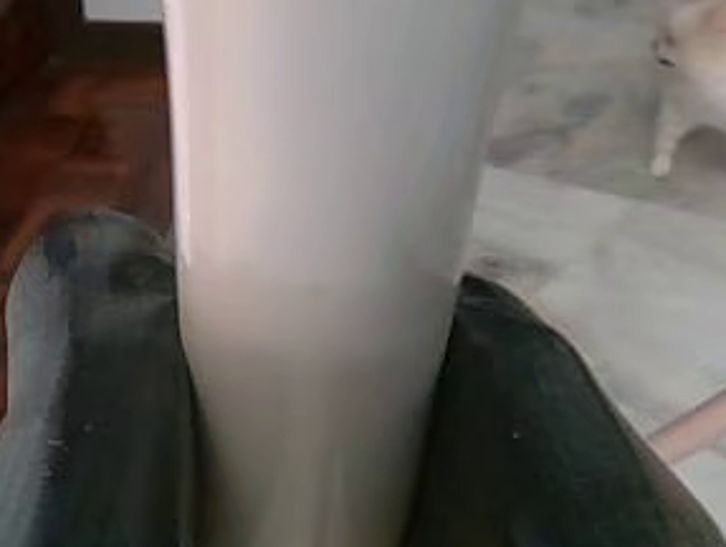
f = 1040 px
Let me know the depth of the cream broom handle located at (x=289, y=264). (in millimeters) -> 67 millimeters
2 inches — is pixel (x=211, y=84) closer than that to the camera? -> No
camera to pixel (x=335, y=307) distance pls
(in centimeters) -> 6.9 centimeters
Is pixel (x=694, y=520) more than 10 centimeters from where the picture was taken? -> No
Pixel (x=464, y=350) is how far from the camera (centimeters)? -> 8.2 centimeters
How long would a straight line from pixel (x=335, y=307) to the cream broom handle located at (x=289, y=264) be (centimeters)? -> 0.5 centimeters
